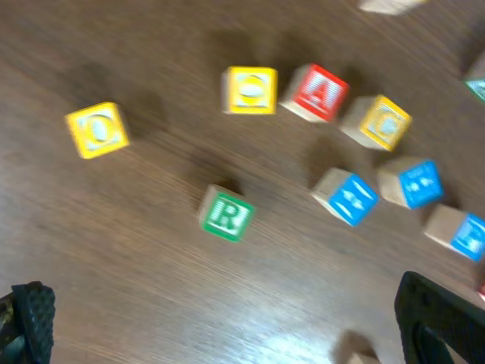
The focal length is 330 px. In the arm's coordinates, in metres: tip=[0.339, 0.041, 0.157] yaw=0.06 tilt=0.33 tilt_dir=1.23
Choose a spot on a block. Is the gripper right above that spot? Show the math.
Block: at (316, 91)
Spot straight below the gripper: (185, 192)
Gap right in the picture ≈ 0.091 m
Gap up in the picture ≈ 0.077 m
Picture right, in the arm's axes = (cos(yaw), sin(yaw)) = (cos(0.06), sin(0.06)) = (0.998, 0.060)
Picture up, in the arm's axes = (-sin(yaw), cos(yaw)) = (-0.060, 0.998)
Move = gap right * picture right + gap up * picture up = 0.091 * (0.998, 0.060) + 0.077 * (-0.060, 0.998) = (0.086, 0.082) m
Target = tip + move = (0.339, 0.041) + (0.086, 0.082) = (0.425, 0.123) m
Length of the move = sqrt(0.086^2 + 0.082^2) = 0.119 m
Lined up (within 0.02 m)? 0.119 >= 0.02, so no
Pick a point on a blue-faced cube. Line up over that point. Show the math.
Blue-faced cube: at (455, 228)
Spot straight below the gripper: (185, 192)
Gap right in the picture ≈ 0.221 m
Gap up in the picture ≈ -0.028 m
Picture right, in the arm's axes = (cos(yaw), sin(yaw)) = (cos(0.06), sin(0.06)) = (0.998, 0.060)
Picture up, in the arm's axes = (-sin(yaw), cos(yaw)) = (-0.060, 0.998)
Move = gap right * picture right + gap up * picture up = 0.221 * (0.998, 0.060) + (-0.028) * (-0.060, 0.998) = (0.222, -0.015) m
Target = tip + move = (0.339, 0.041) + (0.222, -0.015) = (0.561, 0.026) m
Length of the move = sqrt(0.222^2 + (-0.015)^2) = 0.223 m
Already lined up (within 0.02 m)? 0.223 >= 0.02, so no
